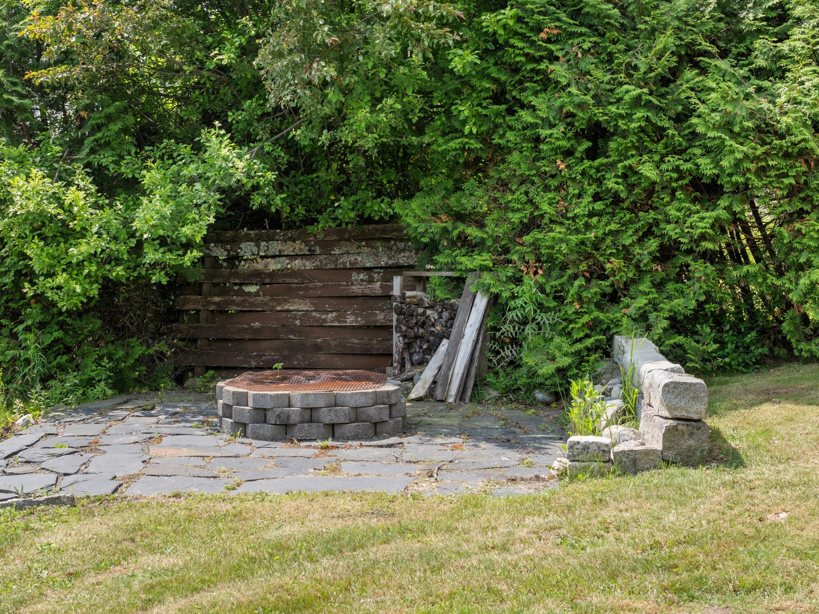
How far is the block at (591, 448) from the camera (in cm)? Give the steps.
Edges: (567, 448), (611, 448)
Real size ≈ 24.1 cm
Size in pixels = 611 − 567 = 44 px
Focal length ≈ 1160 px
Depth = focal length × real size / size in pixels = 1160 × 24.1 / 44 = 635.4 cm
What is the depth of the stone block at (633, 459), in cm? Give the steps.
Edges: (611, 457), (661, 457)
Real size ≈ 27.4 cm
Size in pixels = 661 − 611 = 50 px
Depth = focal length × real size / size in pixels = 1160 × 27.4 / 50 = 635.7 cm
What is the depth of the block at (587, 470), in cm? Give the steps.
Edges: (567, 469), (611, 469)
Real size ≈ 24.3 cm
Size in pixels = 611 − 567 = 44 px
Depth = focal length × real size / size in pixels = 1160 × 24.3 / 44 = 640.6 cm
